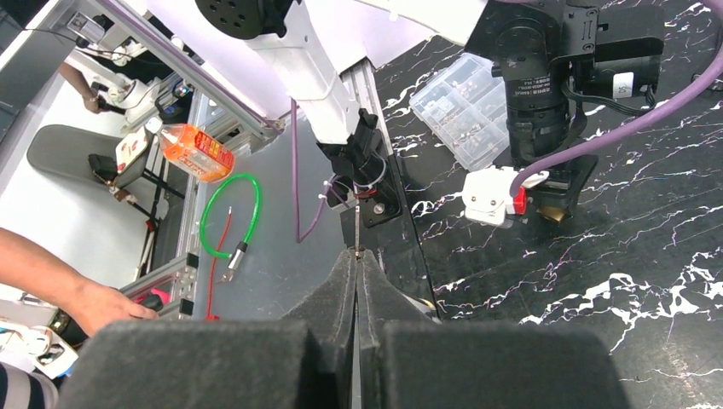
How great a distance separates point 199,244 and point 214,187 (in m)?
0.155

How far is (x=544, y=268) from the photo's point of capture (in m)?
0.442

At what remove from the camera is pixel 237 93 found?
0.831m

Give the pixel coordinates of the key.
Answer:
(357, 228)

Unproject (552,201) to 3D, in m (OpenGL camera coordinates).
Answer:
(0.191, 0.007, -0.370)

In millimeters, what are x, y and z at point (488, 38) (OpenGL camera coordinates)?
(102, 136, -296)

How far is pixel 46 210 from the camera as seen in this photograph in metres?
2.038

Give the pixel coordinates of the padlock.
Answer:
[554, 213]

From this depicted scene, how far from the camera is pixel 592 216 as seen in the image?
0.440 metres

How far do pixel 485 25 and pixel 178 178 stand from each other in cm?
278.0

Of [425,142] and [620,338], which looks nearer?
[620,338]

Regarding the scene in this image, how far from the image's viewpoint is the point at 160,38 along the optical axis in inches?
27.02

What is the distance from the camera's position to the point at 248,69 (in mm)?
802

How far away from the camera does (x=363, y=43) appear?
2.615ft

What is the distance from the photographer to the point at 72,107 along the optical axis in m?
2.343

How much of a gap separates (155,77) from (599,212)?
4.734 ft

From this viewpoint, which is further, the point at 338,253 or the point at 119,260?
the point at 119,260

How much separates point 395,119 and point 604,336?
0.473m

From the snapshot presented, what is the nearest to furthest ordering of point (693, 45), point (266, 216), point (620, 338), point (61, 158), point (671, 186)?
point (620, 338), point (671, 186), point (693, 45), point (266, 216), point (61, 158)
